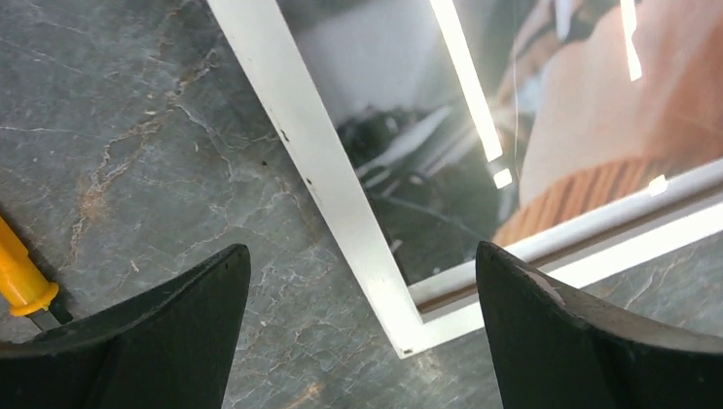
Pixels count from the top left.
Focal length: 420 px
- Is the surface at (212, 47) farther from the camera than the surface at (484, 130)?
- No
- In this picture, how far from the camera is the surface at (569, 166)?
- 7.9 inches
- What's the spatial distance between the surface at (569, 166) and the surface at (162, 289)?
- 7.2 inches
